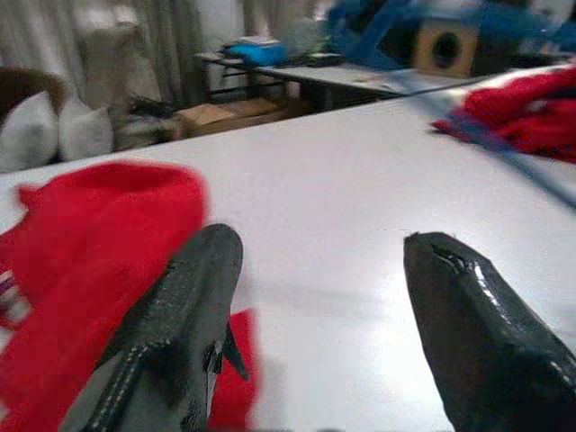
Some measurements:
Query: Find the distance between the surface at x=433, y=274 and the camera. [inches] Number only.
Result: 3.2
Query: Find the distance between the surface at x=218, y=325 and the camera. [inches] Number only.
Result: 3.0
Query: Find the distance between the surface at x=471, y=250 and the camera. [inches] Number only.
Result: 3.1
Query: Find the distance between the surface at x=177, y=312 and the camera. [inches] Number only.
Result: 2.4
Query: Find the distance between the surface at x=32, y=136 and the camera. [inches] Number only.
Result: 41.0
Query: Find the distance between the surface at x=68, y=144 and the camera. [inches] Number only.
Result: 43.5
